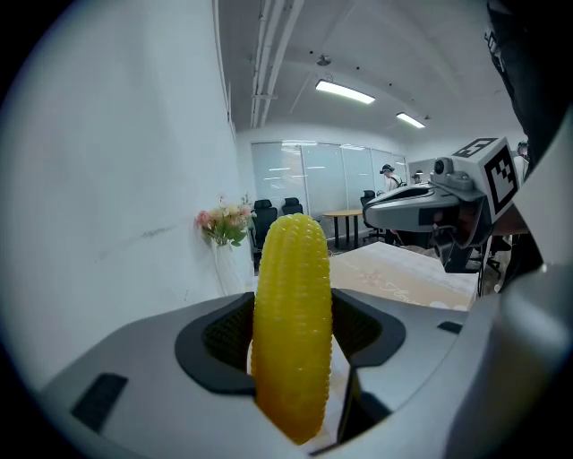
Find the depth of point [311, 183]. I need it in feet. 9.3
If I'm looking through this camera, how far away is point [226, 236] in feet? 1.3
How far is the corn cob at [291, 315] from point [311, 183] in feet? 9.8
